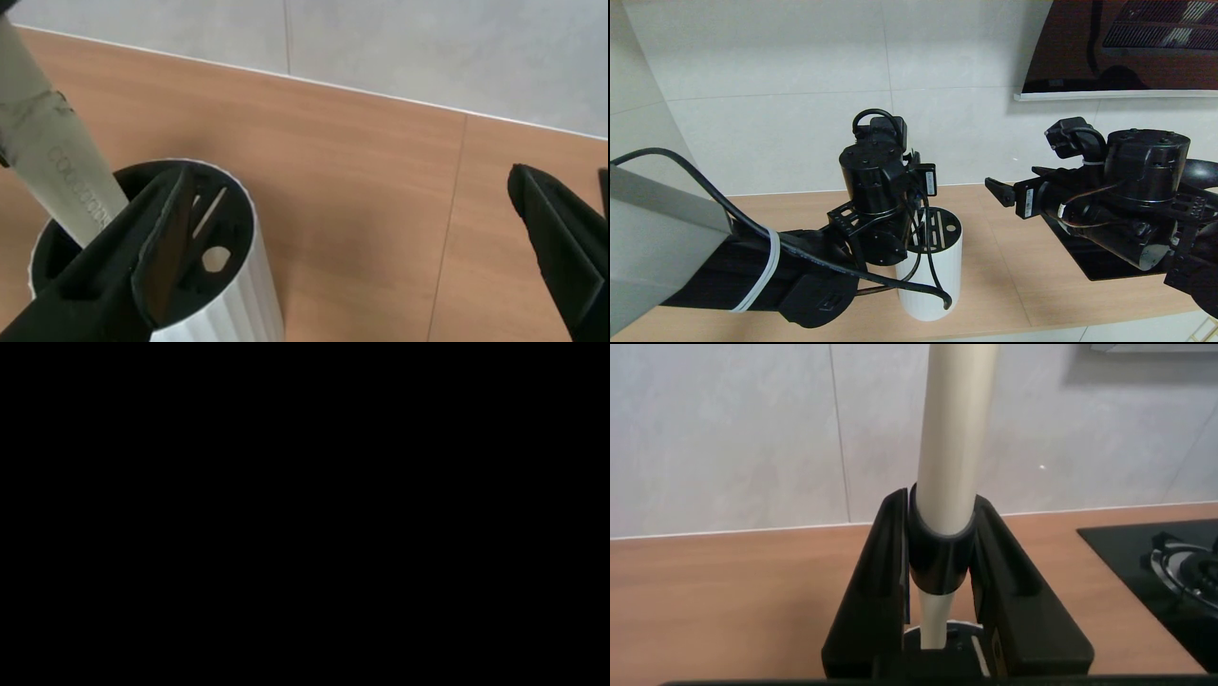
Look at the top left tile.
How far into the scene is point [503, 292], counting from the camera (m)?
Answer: approximately 0.446 m
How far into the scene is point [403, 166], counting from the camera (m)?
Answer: approximately 0.588 m
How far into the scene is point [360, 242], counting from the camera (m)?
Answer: approximately 0.503 m
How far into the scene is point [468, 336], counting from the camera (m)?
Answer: approximately 0.414 m
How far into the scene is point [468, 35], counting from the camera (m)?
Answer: approximately 0.589 m
